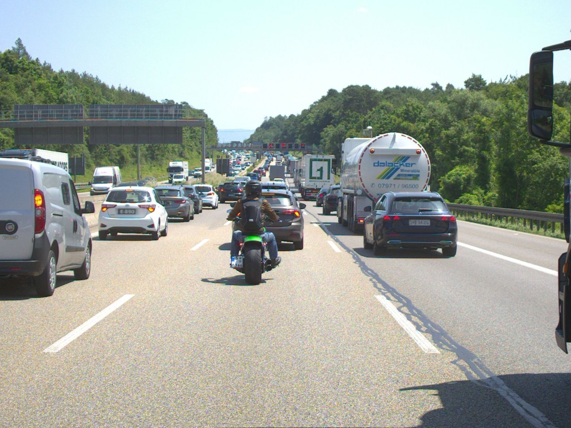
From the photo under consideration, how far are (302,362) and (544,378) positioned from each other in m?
2.14

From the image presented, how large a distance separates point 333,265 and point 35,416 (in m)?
16.2

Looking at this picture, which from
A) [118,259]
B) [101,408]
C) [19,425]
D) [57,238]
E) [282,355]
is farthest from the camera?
[118,259]

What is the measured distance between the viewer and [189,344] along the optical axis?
11.9m

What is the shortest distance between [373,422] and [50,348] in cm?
440

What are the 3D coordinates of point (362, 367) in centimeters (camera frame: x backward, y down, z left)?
(-1049, 131, -66)

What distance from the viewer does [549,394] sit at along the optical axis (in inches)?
360

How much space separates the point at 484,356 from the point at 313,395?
2672 millimetres

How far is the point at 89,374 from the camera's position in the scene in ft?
32.6

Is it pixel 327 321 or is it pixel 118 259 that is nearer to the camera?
pixel 327 321

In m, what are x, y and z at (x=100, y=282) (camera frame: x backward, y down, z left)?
(-19.04, 1.06, 2.88)

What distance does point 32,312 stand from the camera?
47.9 feet

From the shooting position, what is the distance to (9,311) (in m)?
14.8

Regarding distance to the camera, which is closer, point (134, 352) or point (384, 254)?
point (134, 352)

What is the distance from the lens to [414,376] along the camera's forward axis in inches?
387

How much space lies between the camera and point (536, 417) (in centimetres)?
820

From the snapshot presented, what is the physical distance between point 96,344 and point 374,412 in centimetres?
439

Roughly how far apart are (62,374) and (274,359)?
1.96m

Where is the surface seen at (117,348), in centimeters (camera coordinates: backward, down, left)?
(-1148, 126, 157)

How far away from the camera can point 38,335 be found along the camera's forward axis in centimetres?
1244

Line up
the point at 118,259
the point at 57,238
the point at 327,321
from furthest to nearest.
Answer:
the point at 118,259 → the point at 57,238 → the point at 327,321

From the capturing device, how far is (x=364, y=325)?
13.7 metres
